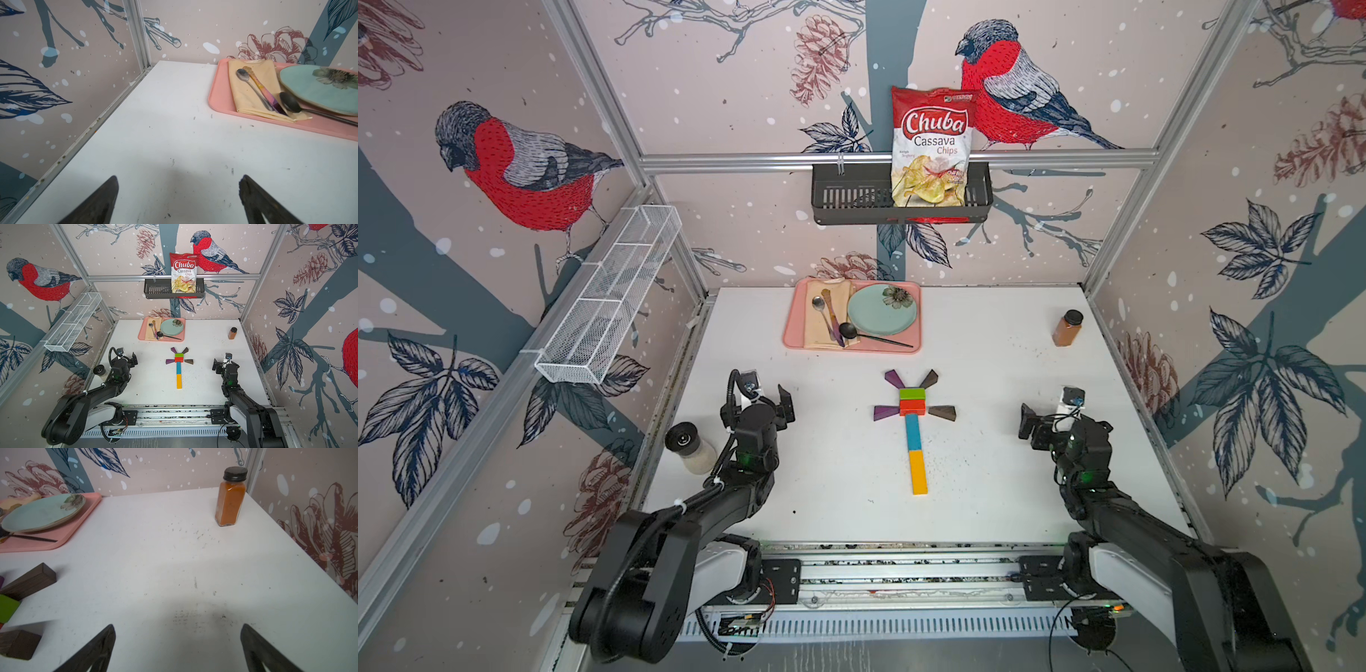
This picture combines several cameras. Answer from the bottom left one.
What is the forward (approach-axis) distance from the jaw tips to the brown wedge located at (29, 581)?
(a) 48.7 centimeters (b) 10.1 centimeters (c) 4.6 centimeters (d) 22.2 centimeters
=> (b)
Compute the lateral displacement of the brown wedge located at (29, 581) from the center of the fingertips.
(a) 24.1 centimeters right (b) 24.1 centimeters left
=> (b)
